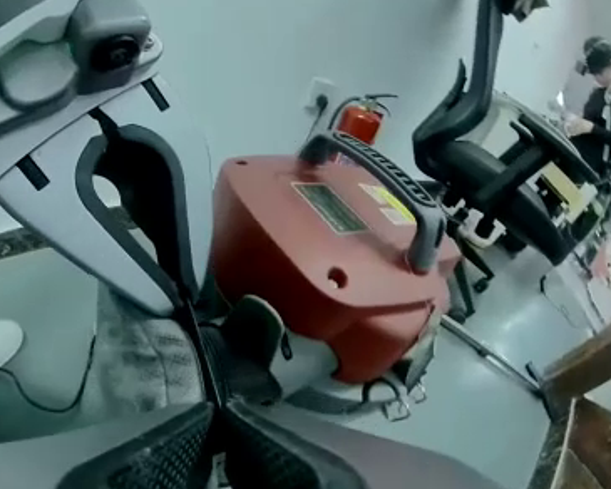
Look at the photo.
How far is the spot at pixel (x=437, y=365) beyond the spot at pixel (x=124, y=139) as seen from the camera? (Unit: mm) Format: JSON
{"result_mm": 690}
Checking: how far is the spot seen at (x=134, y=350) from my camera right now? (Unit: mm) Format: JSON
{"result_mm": 99}
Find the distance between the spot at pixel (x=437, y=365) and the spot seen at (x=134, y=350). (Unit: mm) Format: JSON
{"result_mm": 913}
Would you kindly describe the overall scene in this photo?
This is an indoor room with pale walls and a smooth, light-coloured floor, seen at a tilt. A red machine with a dark handle and metal latches fills the middle, with a fire extinguisher by the wall behind it and black chair-like furniture to the right. Parts of a grey and black gripper show around the edges, and a person in dark clothing is partly visible at the far right.
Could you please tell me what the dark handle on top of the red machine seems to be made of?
It seems to be made of dark grey or black plastic.
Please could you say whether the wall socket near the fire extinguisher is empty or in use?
It is in use, as a black plug appears to be inserted in it.
